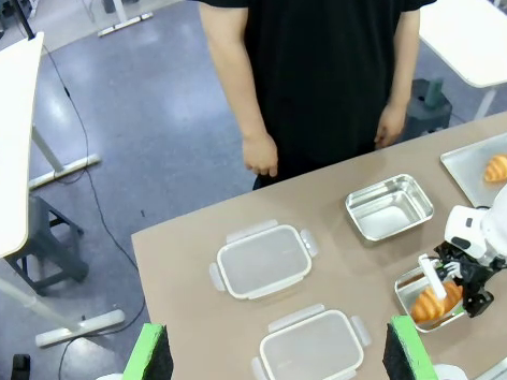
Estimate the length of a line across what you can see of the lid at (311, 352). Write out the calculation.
Physical size ≈ 19.0 cm
Opposite edges: (267, 372), (356, 334)
Size in pixels = √((356 - 267)² + (372 - 334)²) = 97 px
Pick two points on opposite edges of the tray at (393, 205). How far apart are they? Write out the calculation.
Physical size ≈ 12.4 cm
Opposite edges: (380, 182), (399, 232)
Size in pixels = √((399 - 380)² + (232 - 182)²) = 53 px
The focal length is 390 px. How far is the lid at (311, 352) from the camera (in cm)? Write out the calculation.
Distance = focal length × physical size / size in pixels = 390 × 19.0 / 97 = 76.4 cm
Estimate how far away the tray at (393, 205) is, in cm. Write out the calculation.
Distance = focal length × physical size / size in pixels = 390 × 12.4 / 53 = 91.2 cm
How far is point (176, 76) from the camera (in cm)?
249.3
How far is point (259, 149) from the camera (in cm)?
93.1
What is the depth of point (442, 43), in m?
1.244
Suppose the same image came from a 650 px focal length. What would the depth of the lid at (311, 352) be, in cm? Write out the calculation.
Distance = focal length × physical size / size in pixels = 650 × 19.0 / 97 = 127.3 cm
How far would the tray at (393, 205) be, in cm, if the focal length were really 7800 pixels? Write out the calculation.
Distance = focal length × physical size / size in pixels = 7800 × 12.4 / 53 = 1824.9 cm
